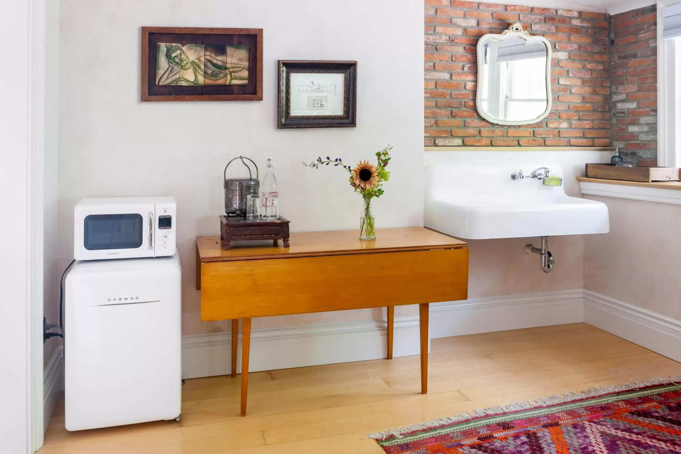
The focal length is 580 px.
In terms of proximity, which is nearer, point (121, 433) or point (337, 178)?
point (121, 433)

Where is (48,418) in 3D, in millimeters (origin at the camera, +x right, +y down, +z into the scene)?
(-1236, 809, 2467)

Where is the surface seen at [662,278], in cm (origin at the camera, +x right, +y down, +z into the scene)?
(183, 30, 331)

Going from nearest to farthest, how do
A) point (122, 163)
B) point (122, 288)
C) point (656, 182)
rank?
1. point (122, 288)
2. point (122, 163)
3. point (656, 182)

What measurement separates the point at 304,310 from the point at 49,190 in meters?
1.22

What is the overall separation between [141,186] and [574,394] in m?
2.28

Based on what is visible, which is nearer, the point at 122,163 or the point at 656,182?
the point at 122,163

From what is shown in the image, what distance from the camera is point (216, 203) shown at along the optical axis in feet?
9.59

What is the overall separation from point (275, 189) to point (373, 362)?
1.13 metres

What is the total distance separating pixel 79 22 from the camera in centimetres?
266

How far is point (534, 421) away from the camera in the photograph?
246 cm

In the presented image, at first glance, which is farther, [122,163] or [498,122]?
[498,122]

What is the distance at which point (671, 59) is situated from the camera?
137 inches

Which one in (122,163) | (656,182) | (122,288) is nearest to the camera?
(122,288)

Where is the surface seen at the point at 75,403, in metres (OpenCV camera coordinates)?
(-1.05, 0.70, 2.29)

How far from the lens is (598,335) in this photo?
3641mm

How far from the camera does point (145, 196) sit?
281cm

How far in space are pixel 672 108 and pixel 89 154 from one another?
3.28m

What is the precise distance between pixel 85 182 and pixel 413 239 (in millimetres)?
1582

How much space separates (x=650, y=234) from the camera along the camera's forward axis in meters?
3.38

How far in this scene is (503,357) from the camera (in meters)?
3.24

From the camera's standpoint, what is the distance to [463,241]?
3.14 metres

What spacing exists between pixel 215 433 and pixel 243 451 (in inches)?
8.1
